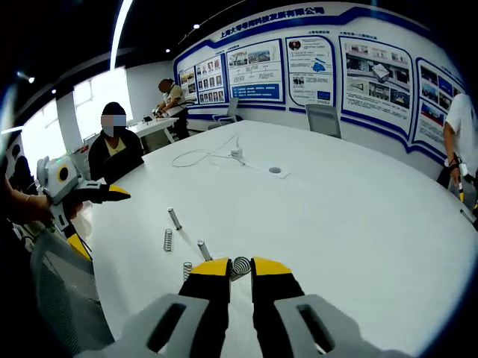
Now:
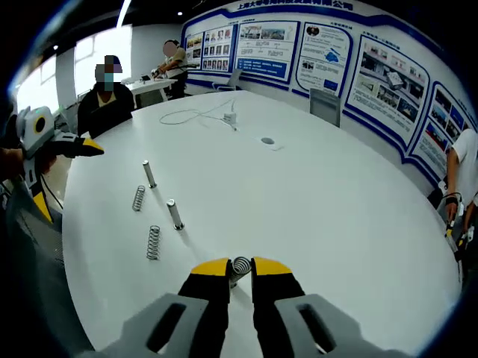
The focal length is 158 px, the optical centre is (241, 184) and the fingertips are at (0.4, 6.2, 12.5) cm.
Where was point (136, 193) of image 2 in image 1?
[165, 236]
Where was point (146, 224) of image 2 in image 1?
[178, 261]
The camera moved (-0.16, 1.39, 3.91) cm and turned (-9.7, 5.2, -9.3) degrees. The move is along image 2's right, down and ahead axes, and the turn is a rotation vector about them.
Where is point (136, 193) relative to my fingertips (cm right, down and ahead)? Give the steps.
In image 1: (165, 236)
Lens distortion: too large to triangulate
Depth by eye ≈ 24.9 cm
Right of the camera ≈ -19.9 cm
Down from the camera ≈ 1.7 cm
Offset = (right, down, depth) - fingertips = (-19.9, 1.7, 24.9) - (0.4, 6.2, 12.5) = (-20.3, -4.5, 12.4) cm
Between the fingers? no
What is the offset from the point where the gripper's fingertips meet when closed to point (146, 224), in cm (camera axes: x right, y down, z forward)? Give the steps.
In image 1: (178, 261)
Lens distortion: too large to triangulate
Depth by eye ≈ 21.6 cm
Right of the camera ≈ -15.6 cm
Down from the camera ≈ 6.5 cm
Offset = (right, down, depth) - fingertips = (-15.6, 6.5, 21.6) - (0.4, 6.2, 12.5) = (-16.0, 0.3, 9.1) cm
Between the fingers? no
